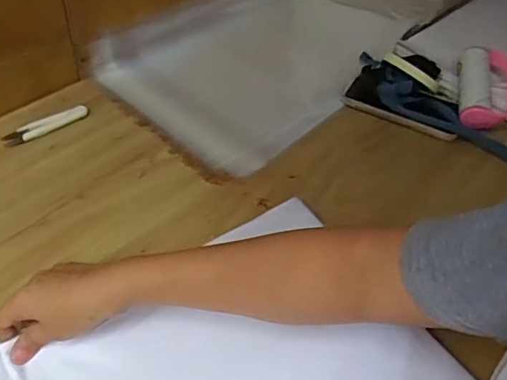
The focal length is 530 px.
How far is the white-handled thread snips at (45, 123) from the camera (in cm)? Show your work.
Endpoints: (2, 143), (89, 110)
Real span ≈ 11.1 cm
Span in pixels = √((89 − 2)² + (143 − 110)²) = 93 px
Depth = focal length × real span / span in pixels = 530 × 11.1 / 93 = 63.3 cm
